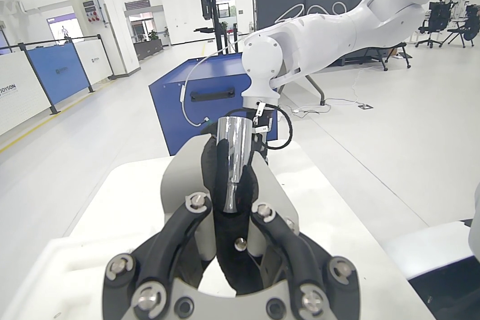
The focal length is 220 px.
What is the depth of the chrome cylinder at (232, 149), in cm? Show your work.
Physical span ~ 5.5 cm
Endpoints: (229, 212), (235, 116)
Span in pixels = sqrt((235 - 229)**2 + (212 - 116)**2) = 96 px
Distance = focal length * physical span / span in pixels = 220 * 5.5 / 96 = 12.6 cm
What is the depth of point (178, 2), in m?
6.24
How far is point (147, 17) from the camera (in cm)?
630.0
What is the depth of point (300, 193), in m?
0.49
